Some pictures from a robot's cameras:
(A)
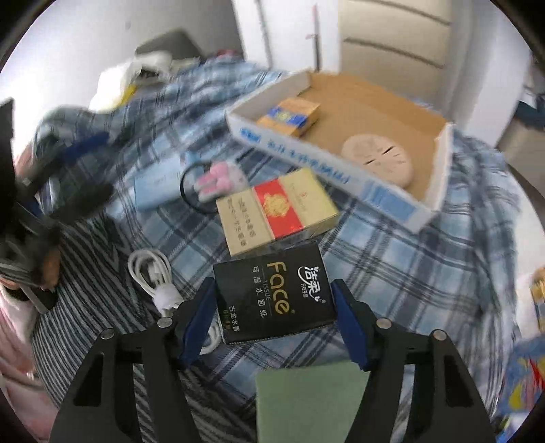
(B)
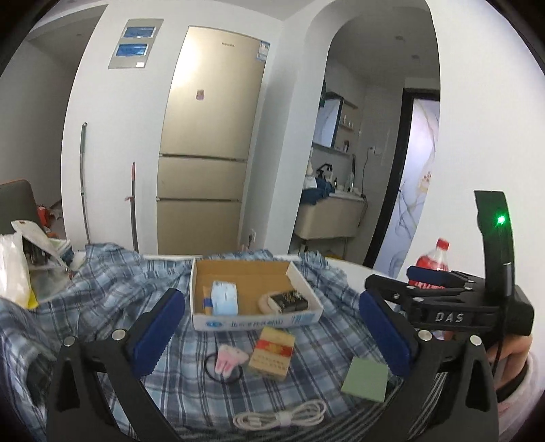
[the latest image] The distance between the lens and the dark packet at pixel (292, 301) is 380 millimetres.
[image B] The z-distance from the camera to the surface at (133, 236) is 1197 millimetres.
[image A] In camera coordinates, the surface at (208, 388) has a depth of 121 millimetres.
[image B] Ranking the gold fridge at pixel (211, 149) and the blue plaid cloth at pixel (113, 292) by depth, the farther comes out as the gold fridge.
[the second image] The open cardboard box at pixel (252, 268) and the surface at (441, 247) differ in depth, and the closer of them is the surface at (441, 247).
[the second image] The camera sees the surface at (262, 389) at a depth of 229 millimetres.
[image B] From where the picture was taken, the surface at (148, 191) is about 1416 millimetres away.
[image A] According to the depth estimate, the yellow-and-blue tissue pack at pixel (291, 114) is 232 millimetres from the camera.
